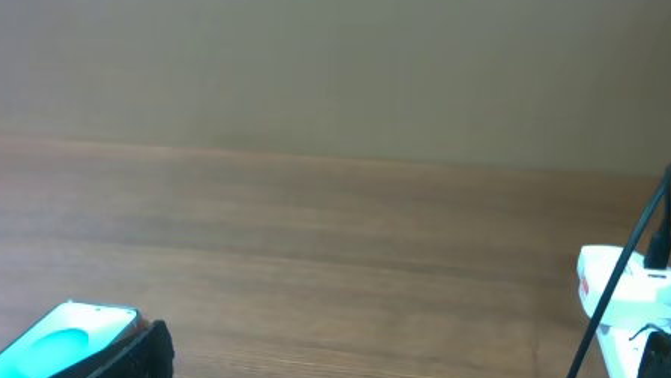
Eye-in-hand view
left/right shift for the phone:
Left by 23.4 centimetres.
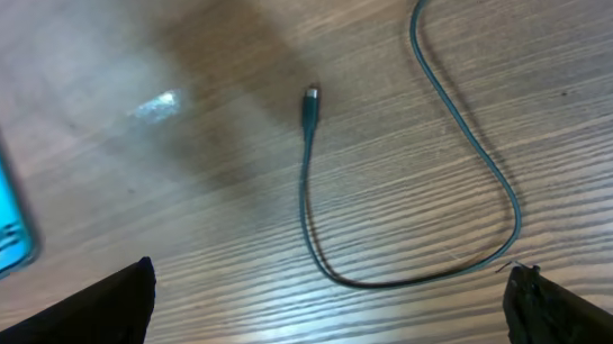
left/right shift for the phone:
Left by 12.4 centimetres.
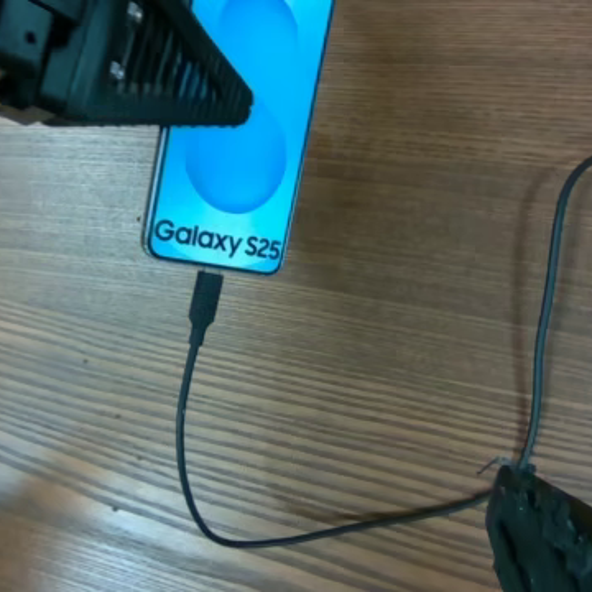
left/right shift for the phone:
Left by 0.6 centimetres.
